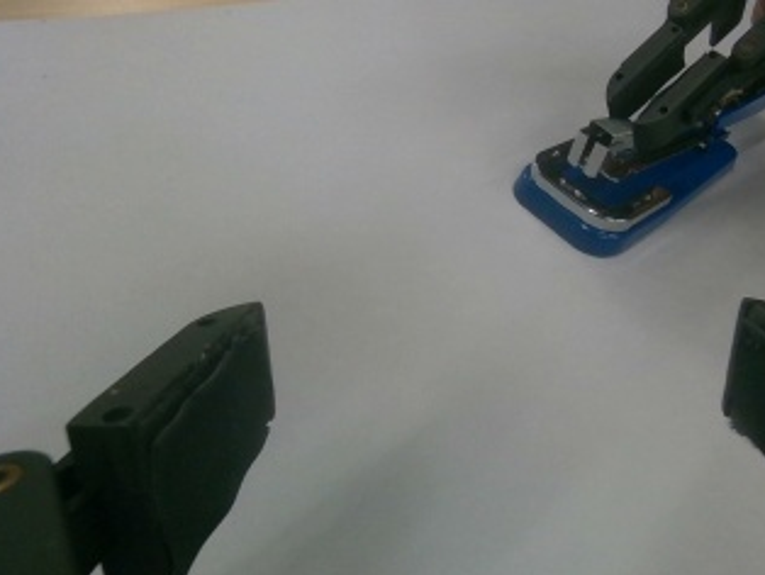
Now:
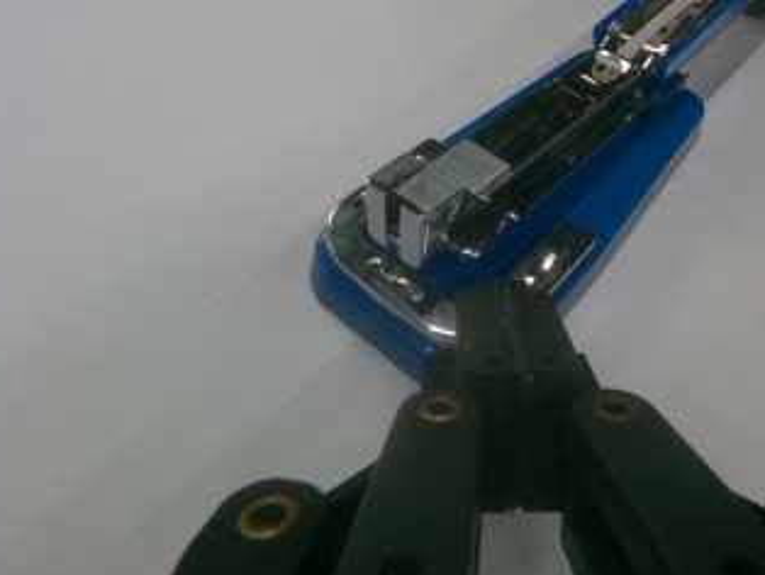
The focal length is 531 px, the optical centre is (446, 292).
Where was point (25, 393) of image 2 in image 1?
[377, 209]
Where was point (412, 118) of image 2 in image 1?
[562, 129]
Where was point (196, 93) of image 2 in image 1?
[436, 93]
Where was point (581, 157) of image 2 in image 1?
[669, 154]
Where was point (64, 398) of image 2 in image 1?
[396, 215]
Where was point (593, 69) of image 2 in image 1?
[679, 113]
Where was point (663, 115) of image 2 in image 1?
[713, 150]
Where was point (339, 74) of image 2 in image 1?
[517, 99]
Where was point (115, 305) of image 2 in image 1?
[413, 183]
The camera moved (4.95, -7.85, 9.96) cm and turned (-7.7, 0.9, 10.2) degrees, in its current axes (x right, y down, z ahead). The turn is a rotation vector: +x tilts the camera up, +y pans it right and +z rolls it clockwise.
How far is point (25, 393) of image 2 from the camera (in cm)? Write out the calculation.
Match in image 1: (377, 209)
Lens distortion: small
With the camera's turn undone = (377, 209) rotated by (7.7, -0.9, -10.2) degrees = (346, 149)
Disparity in x = 346 - 25 = 321 px
Pixels from centre = 346 - 446 = -100 px
Depth = (focal length · move right - pixels from centre · move ahead) / disparity = (531 · 4.95 - (-100) · 9.96) / 321 = (2628.45 - (-996)) / 321 = 3624.45 / 321 = 11.3 cm
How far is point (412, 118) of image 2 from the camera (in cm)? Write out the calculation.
Match in image 1: (562, 129)
Lens distortion: small
With the camera's turn undone = (562, 129) rotated by (7.7, -0.9, -10.2) degrees = (521, 29)
Disparity in x = 521 - 412 = 109 px
Pixels from centre = 521 - 446 = 75 px
Depth = (focal length · move right - pixels from centre · move ahead) / disparity = (531 · 4.95 - 75 · 9.96) / 109 = (2628.45 - 747) / 109 = 1881.45 / 109 = 17.3 cm
